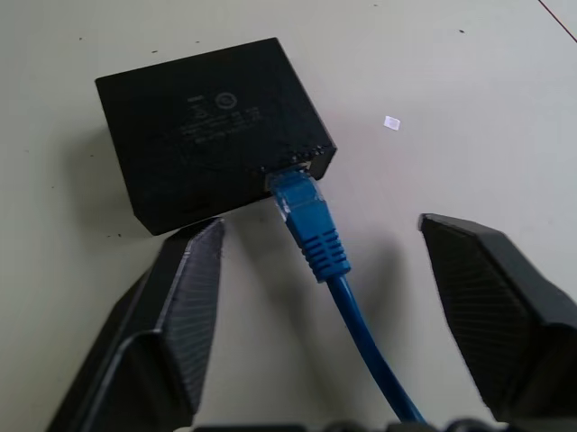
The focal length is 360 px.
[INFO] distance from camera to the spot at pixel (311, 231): 9 centimeters
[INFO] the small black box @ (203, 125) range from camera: 10 centimeters
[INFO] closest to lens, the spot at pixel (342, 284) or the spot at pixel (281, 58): the spot at pixel (342, 284)
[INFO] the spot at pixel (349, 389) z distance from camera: 9 centimeters
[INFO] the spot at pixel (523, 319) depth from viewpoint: 6 centimeters
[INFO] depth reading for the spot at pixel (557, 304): 6 centimeters
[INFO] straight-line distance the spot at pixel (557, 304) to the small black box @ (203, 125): 9 centimeters
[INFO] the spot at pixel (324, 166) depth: 11 centimeters
